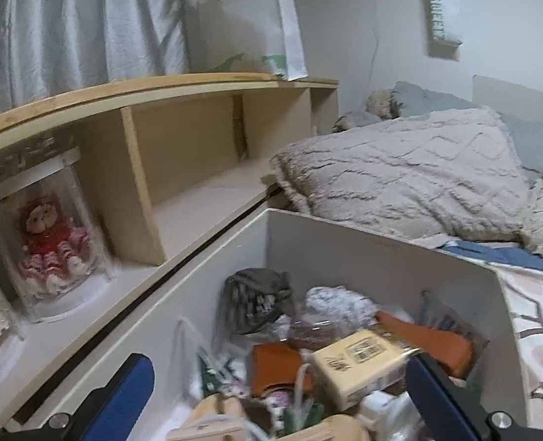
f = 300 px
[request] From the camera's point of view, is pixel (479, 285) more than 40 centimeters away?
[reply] no
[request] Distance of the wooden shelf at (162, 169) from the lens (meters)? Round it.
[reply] approx. 0.75 meters
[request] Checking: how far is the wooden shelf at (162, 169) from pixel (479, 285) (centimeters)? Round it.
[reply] approx. 73 centimeters
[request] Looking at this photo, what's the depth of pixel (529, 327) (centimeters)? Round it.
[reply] approx. 30 centimeters
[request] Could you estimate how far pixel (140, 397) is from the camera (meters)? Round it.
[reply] approx. 0.09 meters
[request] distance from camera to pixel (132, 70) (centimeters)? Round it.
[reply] approx. 66 centimeters
